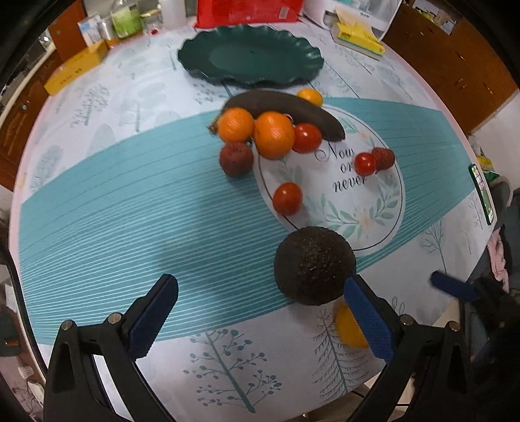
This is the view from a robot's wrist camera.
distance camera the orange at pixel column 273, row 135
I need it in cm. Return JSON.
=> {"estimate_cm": 16.9}
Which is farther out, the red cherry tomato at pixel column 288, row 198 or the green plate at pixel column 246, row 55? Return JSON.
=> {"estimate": "green plate"}
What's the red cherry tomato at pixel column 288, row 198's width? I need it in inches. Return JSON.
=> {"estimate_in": 1.0}
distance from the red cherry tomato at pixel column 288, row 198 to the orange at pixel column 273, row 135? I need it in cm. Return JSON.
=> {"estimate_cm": 5.9}
